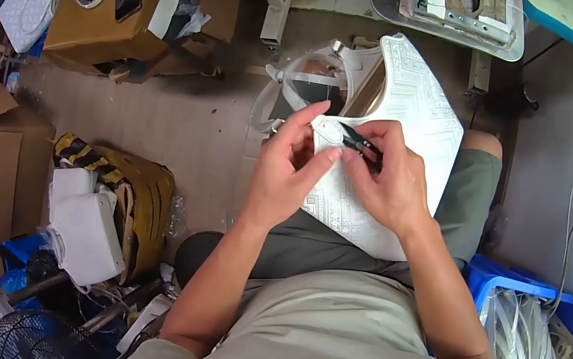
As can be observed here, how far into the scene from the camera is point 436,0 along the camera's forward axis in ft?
0.679

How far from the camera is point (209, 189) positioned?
3.855ft

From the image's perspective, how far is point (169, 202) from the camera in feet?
3.788

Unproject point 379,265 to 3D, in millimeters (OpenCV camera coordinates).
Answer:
(146, 135, 434)

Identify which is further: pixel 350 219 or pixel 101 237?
pixel 101 237

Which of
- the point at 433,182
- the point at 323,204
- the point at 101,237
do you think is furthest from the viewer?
the point at 101,237

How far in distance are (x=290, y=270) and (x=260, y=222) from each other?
0.148 m

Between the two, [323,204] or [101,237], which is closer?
[323,204]

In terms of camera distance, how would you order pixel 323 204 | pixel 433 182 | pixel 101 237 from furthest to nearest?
pixel 101 237 → pixel 433 182 → pixel 323 204

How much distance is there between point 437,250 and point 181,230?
1.028 m

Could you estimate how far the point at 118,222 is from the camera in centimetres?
95.1

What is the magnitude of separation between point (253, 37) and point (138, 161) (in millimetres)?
650

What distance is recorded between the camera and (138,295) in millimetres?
1065

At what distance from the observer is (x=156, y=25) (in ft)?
1.843

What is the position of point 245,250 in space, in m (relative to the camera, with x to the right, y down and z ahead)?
(-0.050, 0.085, 0.345)

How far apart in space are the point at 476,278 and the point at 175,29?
1003 millimetres

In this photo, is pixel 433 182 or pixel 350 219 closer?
pixel 350 219

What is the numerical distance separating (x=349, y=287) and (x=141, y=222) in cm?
84.5

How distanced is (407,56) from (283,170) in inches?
10.30

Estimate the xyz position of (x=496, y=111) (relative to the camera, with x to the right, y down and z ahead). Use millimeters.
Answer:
(750, -246, 838)

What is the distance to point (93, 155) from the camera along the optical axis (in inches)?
36.14

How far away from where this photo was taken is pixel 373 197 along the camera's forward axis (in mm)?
313

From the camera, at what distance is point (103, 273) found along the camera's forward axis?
84.0 cm
